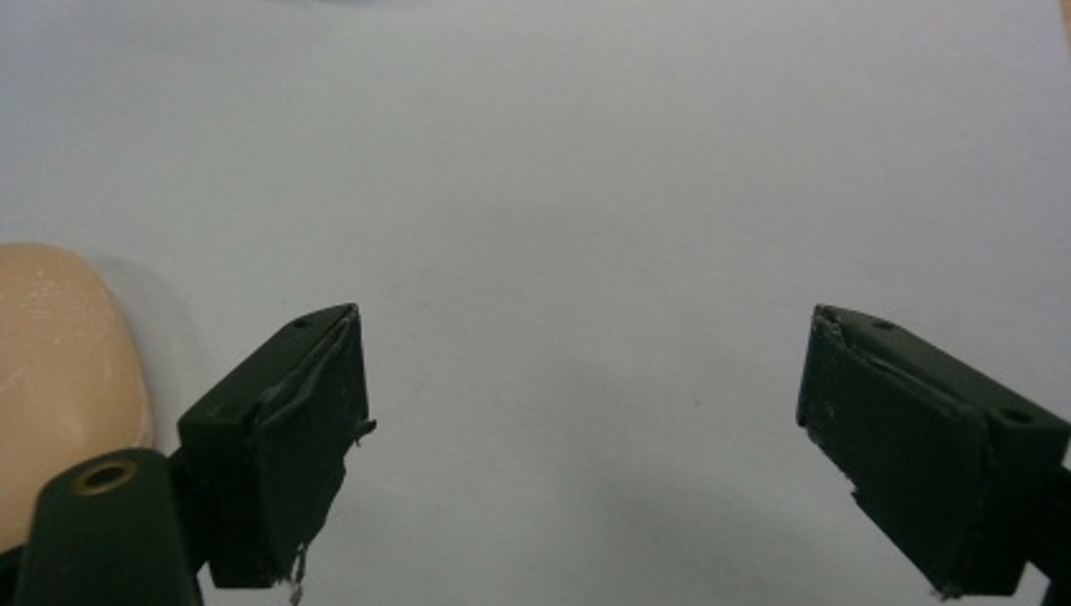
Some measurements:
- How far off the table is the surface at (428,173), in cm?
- 0.0 centimetres
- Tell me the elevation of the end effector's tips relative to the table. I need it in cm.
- 4.6 centimetres
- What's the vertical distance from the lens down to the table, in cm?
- 14.3 centimetres
